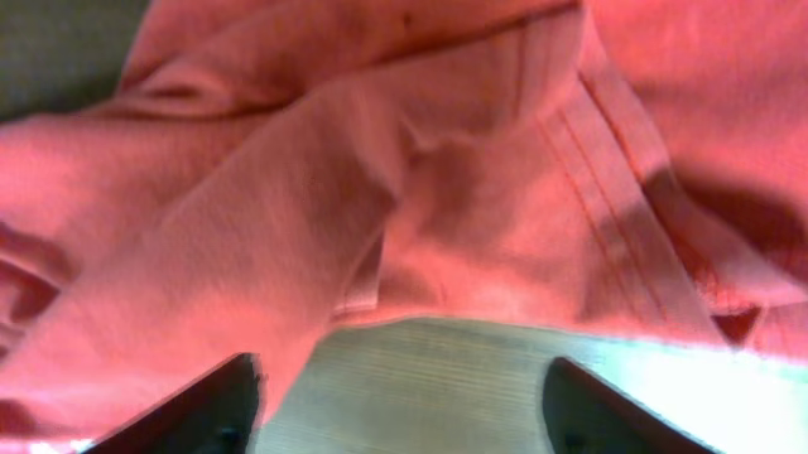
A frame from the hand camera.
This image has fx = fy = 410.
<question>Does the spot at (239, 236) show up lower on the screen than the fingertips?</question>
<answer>no</answer>
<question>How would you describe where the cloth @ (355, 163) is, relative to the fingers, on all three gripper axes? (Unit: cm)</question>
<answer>left by 1.4 centimeters; up by 3.5 centimeters; forward by 5.5 centimeters</answer>
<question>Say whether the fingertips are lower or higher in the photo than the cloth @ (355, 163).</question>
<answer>lower</answer>
